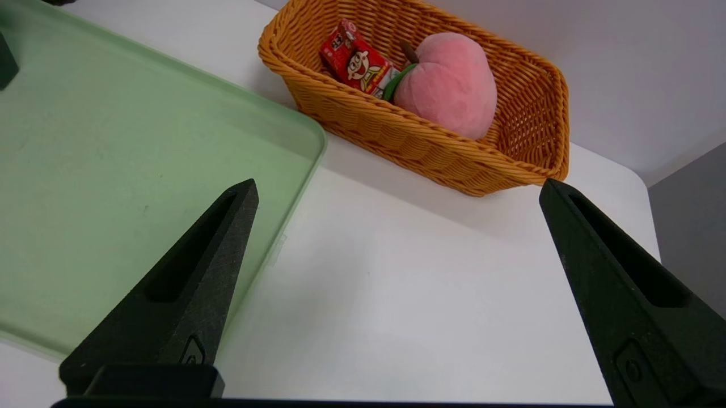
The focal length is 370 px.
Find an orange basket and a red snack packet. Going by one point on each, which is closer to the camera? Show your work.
Orange basket: pixel (417, 140), depth ≈ 33.1 cm
Red snack packet: pixel (366, 71), depth ≈ 37.0 cm
Compare the depths: 33.1 < 37.0
Answer: orange basket
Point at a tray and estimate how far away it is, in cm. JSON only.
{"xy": [134, 134], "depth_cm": 32.4}
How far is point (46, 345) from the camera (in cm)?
23.1
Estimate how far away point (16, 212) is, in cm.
26.6
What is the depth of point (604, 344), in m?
0.08
